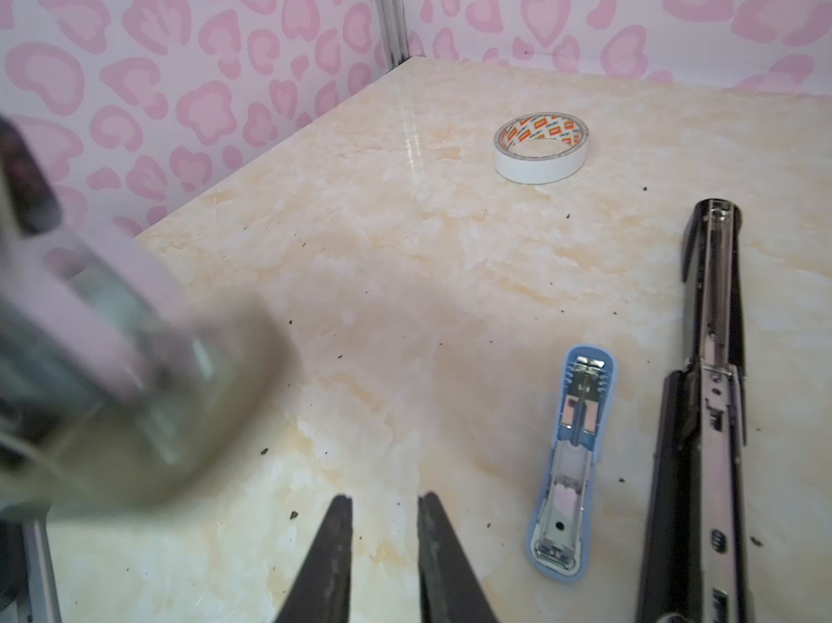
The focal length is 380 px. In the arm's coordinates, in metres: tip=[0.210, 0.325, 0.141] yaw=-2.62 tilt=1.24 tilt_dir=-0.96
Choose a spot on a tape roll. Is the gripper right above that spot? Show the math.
Tape roll: pixel (537, 125)
Spot straight below the gripper: (444, 598)
Offset right in the picture ≈ 0.152 m
Offset up in the picture ≈ 0.388 m
Picture right, in the arm's axes = (cos(yaw), sin(yaw)) = (cos(-2.62), sin(-2.62)) = (-0.867, -0.498)
Picture up, in the arm's axes = (-sin(yaw), cos(yaw)) = (0.498, -0.867)
Move = offset right × picture right + offset up × picture up = 0.152 × (-0.867, -0.498) + 0.388 × (0.498, -0.867) = (0.061, -0.412) m
Goal = tip + move = (0.210, 0.325) + (0.061, -0.412) = (0.271, -0.087) m
Distance to move = √(0.061² + (-0.412)²) = 0.416 m
Lined up (within 0.02 m)? 0.416 ≥ 0.02, so no
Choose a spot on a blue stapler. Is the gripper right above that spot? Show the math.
Blue stapler: pixel (559, 536)
Spot straight below the gripper: (444, 598)
Offset right in the picture ≈ 0.060 m
Offset up in the picture ≈ 0.020 m
Picture right, in the arm's axes = (cos(yaw), sin(yaw)) = (cos(-2.62), sin(-2.62)) = (-0.867, -0.498)
Picture up, in the arm's axes = (-sin(yaw), cos(yaw)) = (0.498, -0.867)
Move = offset right × picture right + offset up × picture up = 0.060 × (-0.867, -0.498) + 0.020 × (0.498, -0.867) = (-0.042, -0.047) m
Goal = tip + move = (0.210, 0.325) + (-0.042, -0.047) = (0.168, 0.278) m
Distance to move = √((-0.042)² + (-0.047)²) = 0.063 m
Lined up (within 0.02 m)? 0.063 ≥ 0.02, so no
